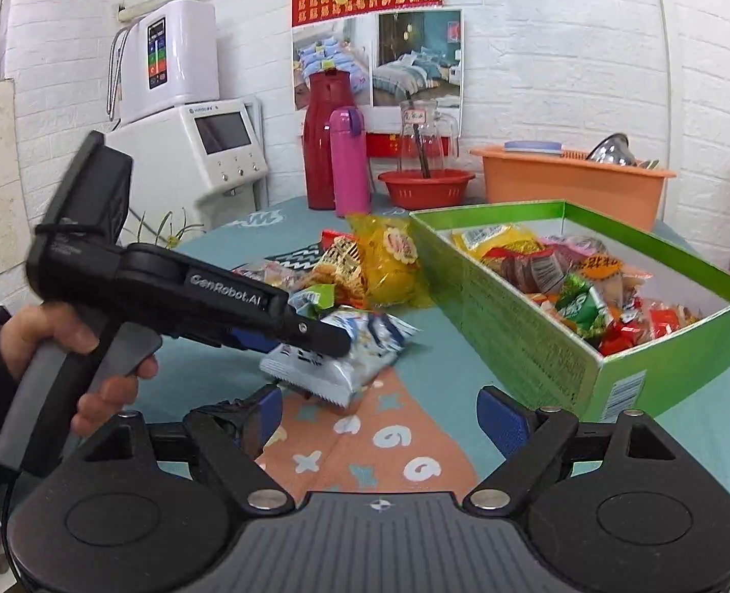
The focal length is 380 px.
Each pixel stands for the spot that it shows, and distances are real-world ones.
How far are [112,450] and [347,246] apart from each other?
1.074ft

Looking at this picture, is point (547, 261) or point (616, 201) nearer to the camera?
point (547, 261)

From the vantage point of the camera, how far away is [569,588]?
0.108ft

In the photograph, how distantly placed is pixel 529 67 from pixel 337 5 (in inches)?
17.50

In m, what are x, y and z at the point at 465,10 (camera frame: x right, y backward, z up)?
(0.197, -0.594, 0.585)

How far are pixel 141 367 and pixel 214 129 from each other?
30.21 inches

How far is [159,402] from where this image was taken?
245 millimetres

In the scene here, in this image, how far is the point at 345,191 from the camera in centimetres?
64.9

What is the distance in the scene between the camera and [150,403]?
24.4 centimetres

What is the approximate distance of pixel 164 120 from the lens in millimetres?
710

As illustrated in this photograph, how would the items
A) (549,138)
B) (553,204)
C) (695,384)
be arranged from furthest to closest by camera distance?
(549,138) > (553,204) > (695,384)

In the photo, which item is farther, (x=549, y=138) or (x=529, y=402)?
(x=549, y=138)

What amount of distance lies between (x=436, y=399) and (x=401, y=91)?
0.69m

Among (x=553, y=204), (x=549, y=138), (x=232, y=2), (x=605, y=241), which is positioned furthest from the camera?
(x=232, y=2)

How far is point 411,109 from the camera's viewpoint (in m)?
0.64

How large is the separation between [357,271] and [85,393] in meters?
0.27

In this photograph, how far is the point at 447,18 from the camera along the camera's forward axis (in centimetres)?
60.0

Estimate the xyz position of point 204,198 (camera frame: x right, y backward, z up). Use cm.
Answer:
(-35.6, -77.0, 21.7)

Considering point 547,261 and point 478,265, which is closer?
point 478,265

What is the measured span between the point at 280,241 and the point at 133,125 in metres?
0.59

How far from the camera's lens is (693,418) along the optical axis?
169mm

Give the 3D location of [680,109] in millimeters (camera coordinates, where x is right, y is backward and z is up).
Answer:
(625, -489, 378)

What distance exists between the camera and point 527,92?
2.060 ft
